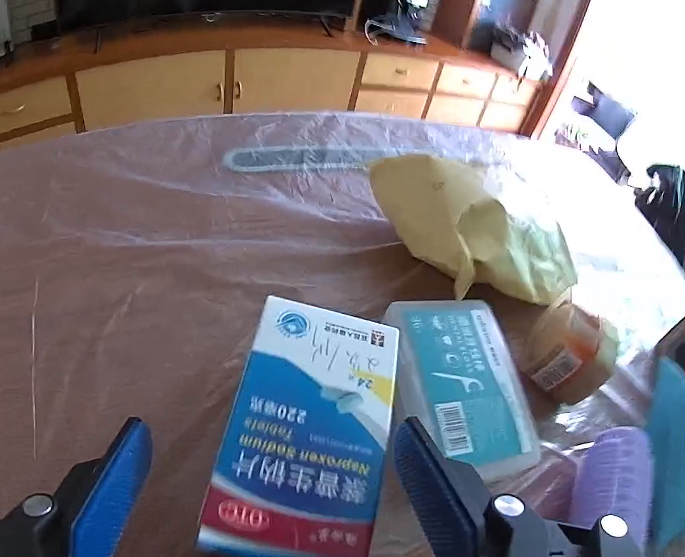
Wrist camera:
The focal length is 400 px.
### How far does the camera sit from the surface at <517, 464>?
That's 14.3 cm.

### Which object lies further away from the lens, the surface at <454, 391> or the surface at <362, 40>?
I'd go with the surface at <362, 40>.

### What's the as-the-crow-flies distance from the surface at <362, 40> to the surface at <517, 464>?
I get 182.5 cm.

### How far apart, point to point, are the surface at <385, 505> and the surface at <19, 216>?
Around 25.5 cm, point to point.

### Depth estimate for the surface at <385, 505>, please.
Roughly 14.1 cm from the viewpoint.

